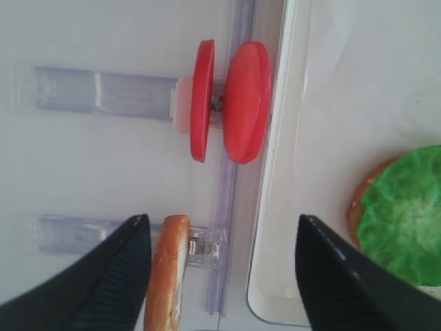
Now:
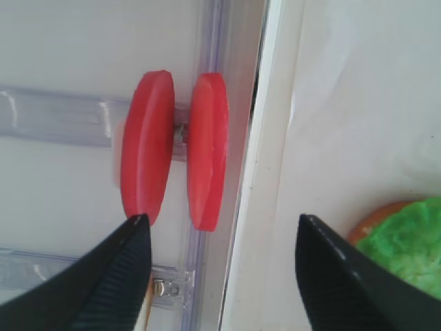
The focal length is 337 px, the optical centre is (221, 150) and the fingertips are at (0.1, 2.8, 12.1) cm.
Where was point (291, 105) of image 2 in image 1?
[304, 79]
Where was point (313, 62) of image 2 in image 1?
[320, 44]
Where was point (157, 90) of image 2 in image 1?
[212, 54]
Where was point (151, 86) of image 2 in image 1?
[210, 50]
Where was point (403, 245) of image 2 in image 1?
[402, 190]
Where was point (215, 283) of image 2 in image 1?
[243, 240]
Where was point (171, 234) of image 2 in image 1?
[205, 196]
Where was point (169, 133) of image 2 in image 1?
[210, 98]
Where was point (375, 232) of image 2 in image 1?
[378, 179]
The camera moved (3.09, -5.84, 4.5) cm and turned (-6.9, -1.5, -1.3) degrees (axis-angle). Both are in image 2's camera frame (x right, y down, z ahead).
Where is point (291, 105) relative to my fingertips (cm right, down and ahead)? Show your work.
Match in image 1: (304, 79)
Lens distortion: small
With the camera's turn undone = (304, 79) rotated by (6.9, 1.5, 1.3) degrees = (319, 37)
Shift in y = 37 − 105 = -68 px
Pixels from centre = 37 − 150 = -113 px
Depth = (focal length × move down − pixels from centre × move ahead) / shift = (337 × (-5.84) − (-113) × 4.5) / (-68) = (-1968.08 − (-508.5)) / (-68) = -1459.58 / (-68) = 21.5 cm
Right of the camera = (x − centre x) × depth / focal length = (291 − 221) × 21.5 / 337 = 4.5 cm
Down from the camera = (y − centre y) × depth / focal length = (105 − 150) × 21.5 / 337 = -2.9 cm
Offset = (right, down, depth) − fingertips = (4.5, -2.9, 21.5) − (0.1, 2.8, 12.1) = (4.4, -5.7, 9.4) cm
Is that point where the fingertips would close? no
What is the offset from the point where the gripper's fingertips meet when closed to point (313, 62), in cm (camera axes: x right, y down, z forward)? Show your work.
Match in image 1: (320, 44)
Lens distortion: small
With the camera's turn undone = (320, 44) rotated by (6.9, 1.5, 1.3) degrees = (338, -1)
Shift in y = -1 − 62 = -63 px
Pixels from centre = -1 − 150 = -151 px
Depth = (focal length × move down − pixels from centre × move ahead) / shift = (337 × (-5.84) − (-151) × 4.5) / (-63) = (-1968.08 − (-679.5)) / (-63) = -1288.58 / (-63) = 20.5 cm
Right of the camera = (x − centre x) × depth / focal length = (313 − 221) × 20.5 / 337 = 5.6 cm
Down from the camera = (y − centre y) × depth / focal length = (62 − 150) × 20.5 / 337 = -5.4 cm
Offset = (right, down, depth) − fingertips = (5.6, -5.4, 20.5) − (0.1, 2.8, 12.1) = (5.5, -8.2, 8.4) cm
Is that point where the fingertips would close? no
